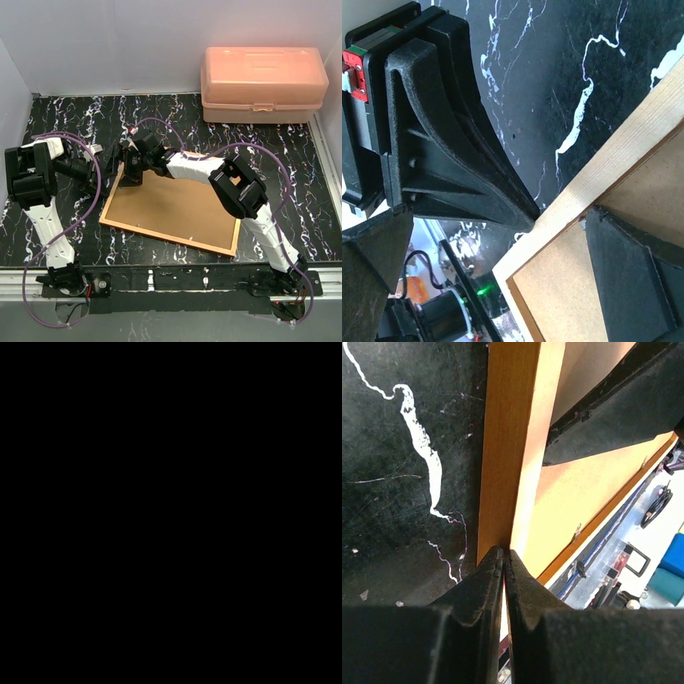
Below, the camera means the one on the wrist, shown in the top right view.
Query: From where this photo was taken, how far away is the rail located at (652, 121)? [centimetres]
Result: Close to 10.6 cm.
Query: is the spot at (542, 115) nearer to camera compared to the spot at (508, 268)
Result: yes
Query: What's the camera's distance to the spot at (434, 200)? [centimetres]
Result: The spot at (434, 200) sits about 18.7 cm away.
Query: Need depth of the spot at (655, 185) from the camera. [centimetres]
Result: The depth is 12.0 cm.
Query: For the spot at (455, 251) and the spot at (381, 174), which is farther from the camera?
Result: It would be the spot at (455, 251).
